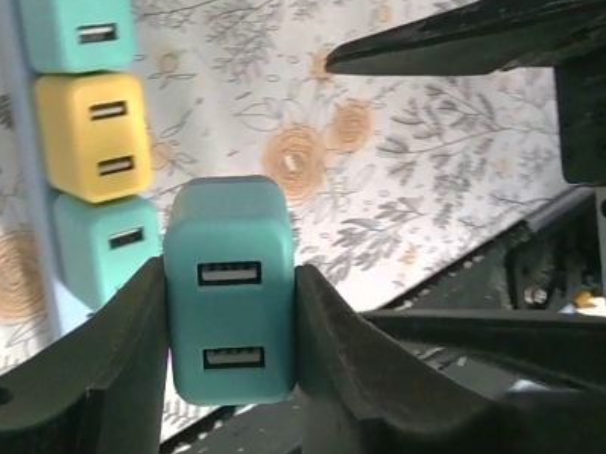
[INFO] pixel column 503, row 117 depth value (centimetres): 44
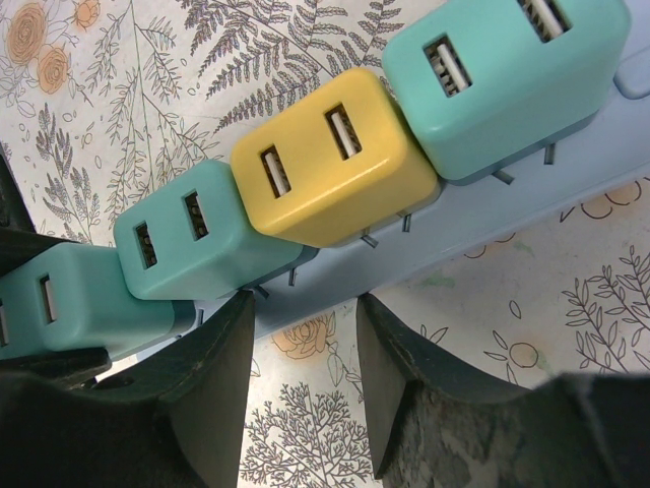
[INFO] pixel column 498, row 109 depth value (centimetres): 8
